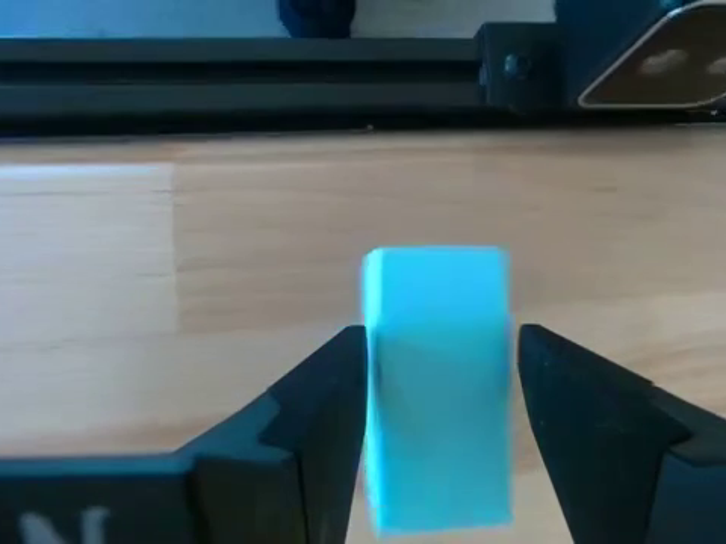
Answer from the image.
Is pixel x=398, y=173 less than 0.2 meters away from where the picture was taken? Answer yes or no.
Yes.
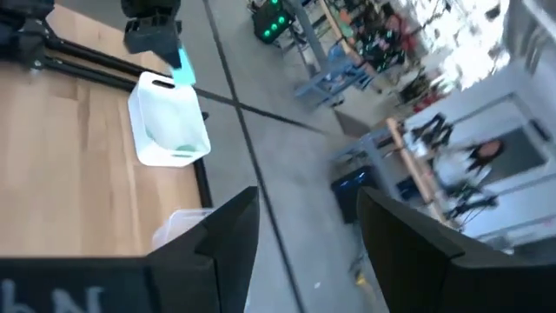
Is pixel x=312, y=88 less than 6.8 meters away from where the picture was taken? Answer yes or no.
Yes.
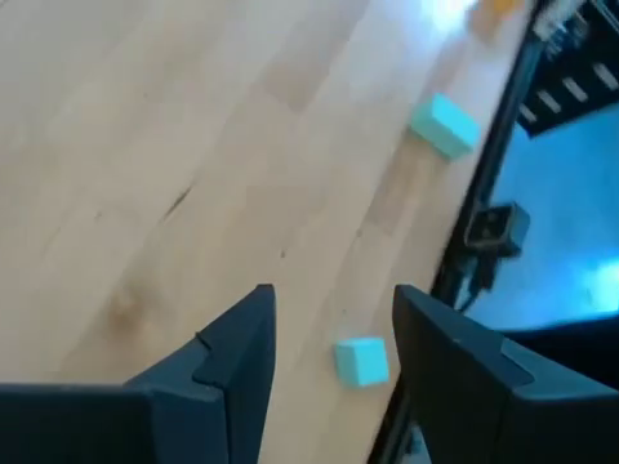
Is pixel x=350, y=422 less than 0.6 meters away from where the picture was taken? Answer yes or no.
Yes.
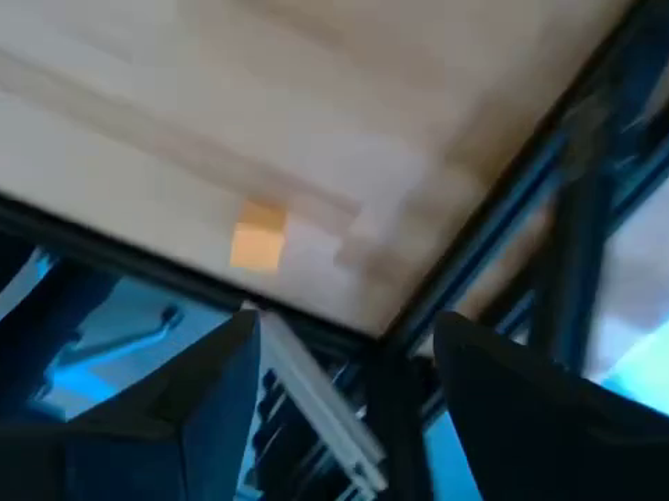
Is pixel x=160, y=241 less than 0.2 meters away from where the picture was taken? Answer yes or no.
No.
